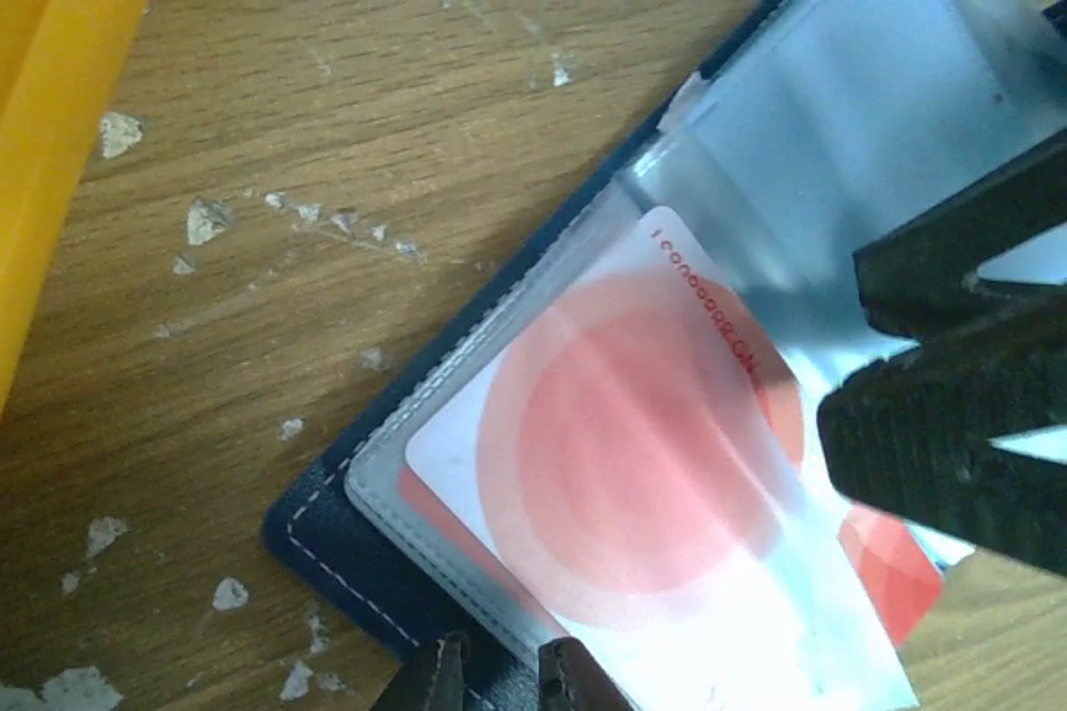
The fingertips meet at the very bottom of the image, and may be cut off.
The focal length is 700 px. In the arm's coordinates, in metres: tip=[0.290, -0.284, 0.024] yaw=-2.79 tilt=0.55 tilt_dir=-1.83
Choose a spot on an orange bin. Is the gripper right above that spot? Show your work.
Orange bin: at (22, 70)
Where the gripper would land: (482, 666)
Gap right in the image ≈ -0.050 m
Gap up in the image ≈ 0.065 m
Image right, in the arm's axes = (cos(yaw), sin(yaw)) = (cos(-2.79), sin(-2.79)) = (-0.939, -0.344)
Image up, in the arm's axes = (-sin(yaw), cos(yaw)) = (0.344, -0.939)
Move = gap right * image right + gap up * image up = -0.050 * (-0.939, -0.344) + 0.065 * (0.344, -0.939) = (0.069, -0.044) m
Target = tip + move = (0.290, -0.284) + (0.069, -0.044) = (0.359, -0.328) m
Length of the move = sqrt(0.069^2 + (-0.044)^2) = 0.082 m
Lined up (within 0.02 m)? 0.082 >= 0.02, so no
